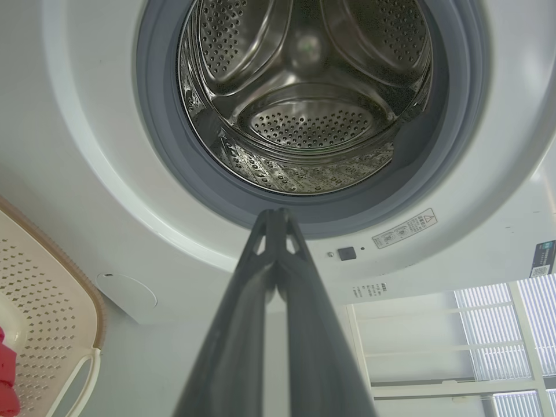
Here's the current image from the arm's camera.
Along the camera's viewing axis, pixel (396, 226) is 0.370 metres out.
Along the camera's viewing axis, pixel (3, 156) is 0.360 metres out.
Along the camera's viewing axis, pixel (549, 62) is 0.231 metres out.
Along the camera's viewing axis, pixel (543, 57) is 0.230 metres out.
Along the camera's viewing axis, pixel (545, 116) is 0.253 metres out.
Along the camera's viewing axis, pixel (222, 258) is 0.440 metres out.
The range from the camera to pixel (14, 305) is 0.409 metres.
